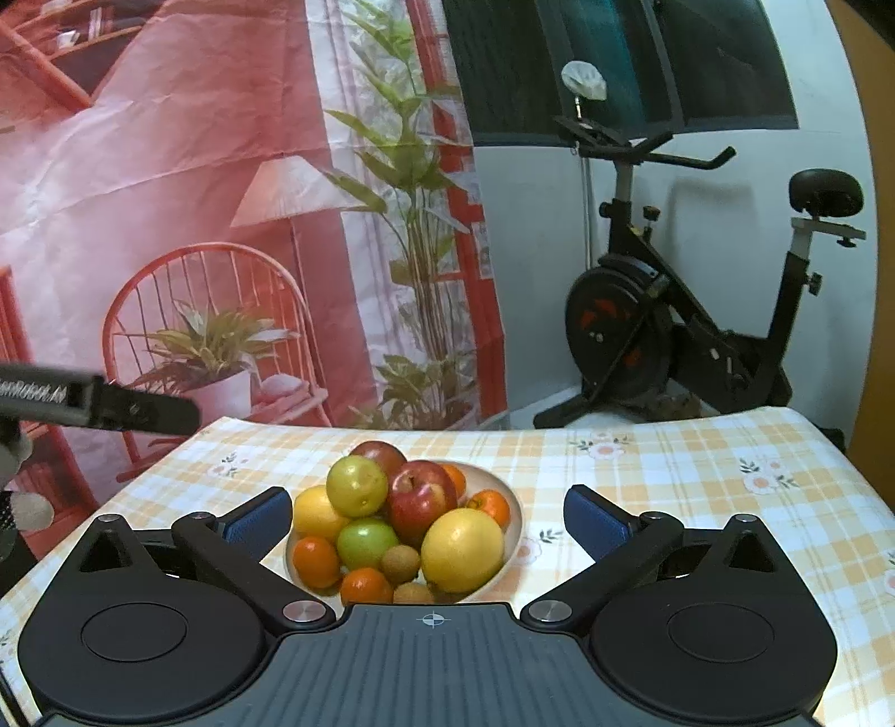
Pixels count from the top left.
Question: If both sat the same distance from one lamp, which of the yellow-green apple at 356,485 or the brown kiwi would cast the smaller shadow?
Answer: The brown kiwi

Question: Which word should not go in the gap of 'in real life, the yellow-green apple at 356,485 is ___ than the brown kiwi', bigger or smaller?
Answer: Smaller

